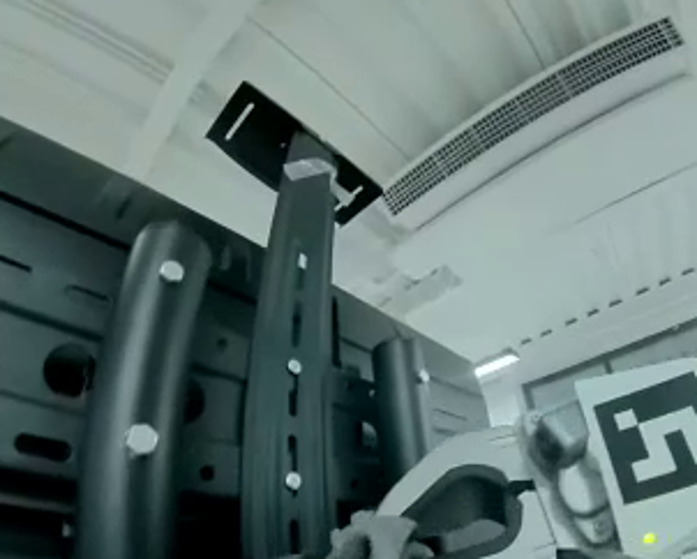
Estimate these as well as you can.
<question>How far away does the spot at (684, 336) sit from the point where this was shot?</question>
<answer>2453 mm.</answer>
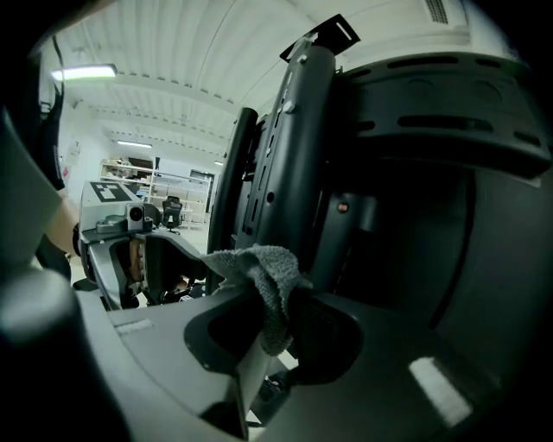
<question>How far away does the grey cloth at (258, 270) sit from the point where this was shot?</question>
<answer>94 mm.</answer>
